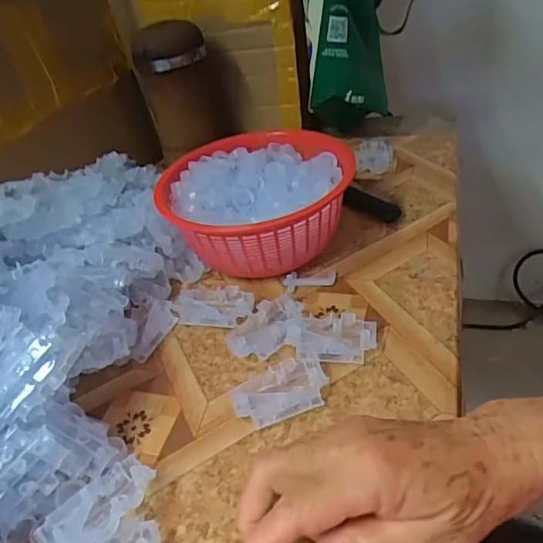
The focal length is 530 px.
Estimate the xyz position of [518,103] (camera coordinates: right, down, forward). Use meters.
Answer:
(0.553, -0.375, 1.180)

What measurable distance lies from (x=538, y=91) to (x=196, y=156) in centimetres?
94.1

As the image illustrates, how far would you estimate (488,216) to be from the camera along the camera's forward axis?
4.696ft

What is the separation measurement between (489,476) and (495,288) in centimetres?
142.9

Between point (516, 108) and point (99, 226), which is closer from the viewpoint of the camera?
point (99, 226)

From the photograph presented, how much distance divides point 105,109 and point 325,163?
37.5 centimetres

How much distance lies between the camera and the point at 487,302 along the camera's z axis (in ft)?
5.217

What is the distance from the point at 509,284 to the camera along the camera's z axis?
1541 mm

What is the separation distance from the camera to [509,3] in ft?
2.868

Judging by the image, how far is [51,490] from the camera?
32.5 centimetres

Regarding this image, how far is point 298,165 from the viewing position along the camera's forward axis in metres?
0.560

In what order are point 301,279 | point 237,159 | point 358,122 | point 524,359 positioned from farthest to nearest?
point 524,359 > point 358,122 > point 237,159 > point 301,279

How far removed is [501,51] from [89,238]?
2.873 feet

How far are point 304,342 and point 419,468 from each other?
17.9cm

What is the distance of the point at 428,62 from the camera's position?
0.880m

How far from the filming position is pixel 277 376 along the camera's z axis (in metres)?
0.392

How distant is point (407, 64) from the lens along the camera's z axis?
0.840 metres

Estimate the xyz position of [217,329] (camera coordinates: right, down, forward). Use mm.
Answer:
(-47, 51, 458)

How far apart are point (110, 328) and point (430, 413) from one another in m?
0.247

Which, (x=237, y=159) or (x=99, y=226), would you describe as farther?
(x=237, y=159)

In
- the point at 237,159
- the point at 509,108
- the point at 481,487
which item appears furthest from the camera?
the point at 509,108

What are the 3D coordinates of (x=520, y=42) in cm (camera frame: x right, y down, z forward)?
(47.4, -43.6, 100.6)

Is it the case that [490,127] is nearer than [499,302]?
Yes
